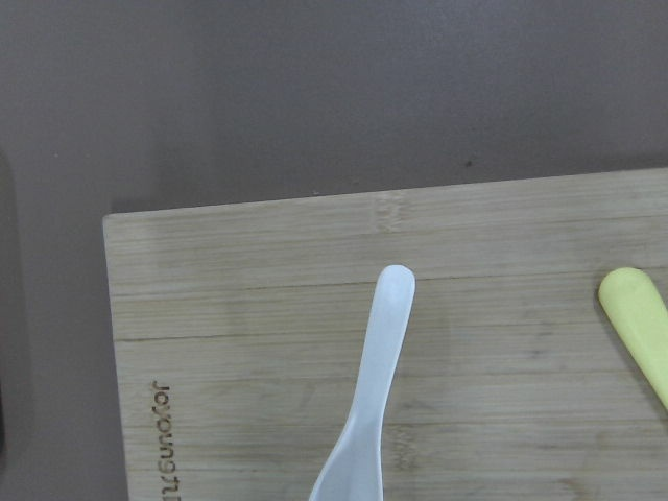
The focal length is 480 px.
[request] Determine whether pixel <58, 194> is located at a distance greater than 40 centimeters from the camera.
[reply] no
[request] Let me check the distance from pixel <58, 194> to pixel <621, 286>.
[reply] 27.8 centimeters
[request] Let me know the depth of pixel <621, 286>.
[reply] 20.2 centimeters
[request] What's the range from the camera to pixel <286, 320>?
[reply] 23.0 centimeters
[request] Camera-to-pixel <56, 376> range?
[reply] 26.6 centimeters
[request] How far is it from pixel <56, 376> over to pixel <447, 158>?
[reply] 23.9 centimeters
